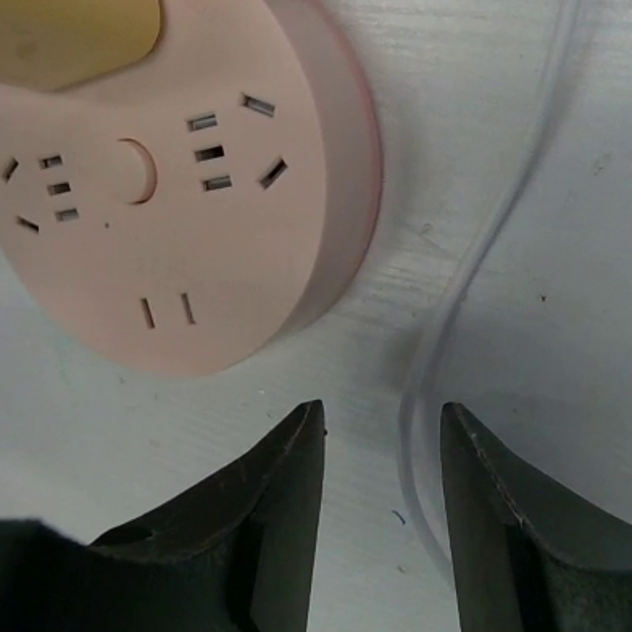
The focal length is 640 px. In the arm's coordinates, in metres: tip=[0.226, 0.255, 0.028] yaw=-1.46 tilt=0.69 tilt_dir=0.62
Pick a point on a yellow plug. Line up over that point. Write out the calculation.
Yellow plug: at (28, 16)
Going straight down, the gripper lands at: (410, 390)
Error right in the image ~ -0.044 m
Error up in the image ~ 0.081 m
Image right, in the arm's axes = (cos(yaw), sin(yaw)) = (cos(-1.46), sin(-1.46)) = (0.111, -0.994)
Image up, in the arm's axes = (-sin(yaw), cos(yaw)) = (0.994, 0.111)
Move = error right * image right + error up * image up = -0.044 * (0.111, -0.994) + 0.081 * (0.994, 0.111) = (0.076, 0.053) m
Target = tip + move = (0.226, 0.255) + (0.076, 0.053) = (0.302, 0.308) m
Distance to move = sqrt(0.076**2 + 0.053**2) = 0.093 m
Already lined up (within 0.02 m)? 0.093 >= 0.02, so no
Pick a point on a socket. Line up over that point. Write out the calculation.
Socket: at (182, 202)
Going straight down, the gripper lands at: (410, 390)
Error right in the image ~ -0.042 m
Error up in the image ~ 0.050 m
Image right, in the arm's axes = (cos(yaw), sin(yaw)) = (cos(-1.46), sin(-1.46)) = (0.111, -0.994)
Image up, in the arm's axes = (-sin(yaw), cos(yaw)) = (0.994, 0.111)
Move = error right * image right + error up * image up = -0.042 * (0.111, -0.994) + 0.050 * (0.994, 0.111) = (0.045, 0.047) m
Target = tip + move = (0.226, 0.255) + (0.045, 0.047) = (0.271, 0.302) m
Distance to move = sqrt(0.045**2 + 0.047**2) = 0.065 m
Already lined up (within 0.02 m)? 0.065 >= 0.02, so no
